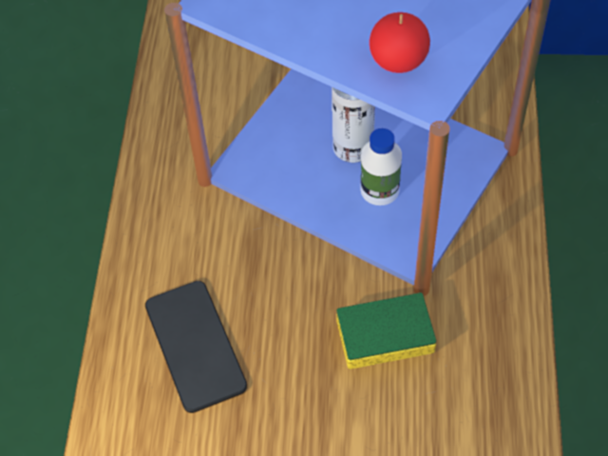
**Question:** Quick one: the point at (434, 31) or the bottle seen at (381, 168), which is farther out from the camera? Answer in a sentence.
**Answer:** Ranking the bottle seen at (381, 168) and the point at (434, 31) by depth, the farther comes out as the bottle seen at (381, 168).

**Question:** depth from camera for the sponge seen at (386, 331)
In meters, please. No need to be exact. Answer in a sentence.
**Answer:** From the viewpoint of this photo, the sponge seen at (386, 331) is 1.3 m away.

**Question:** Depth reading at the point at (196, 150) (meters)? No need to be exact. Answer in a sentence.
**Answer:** Looking through the camera, the point at (196, 150) is about 1.4 m away.

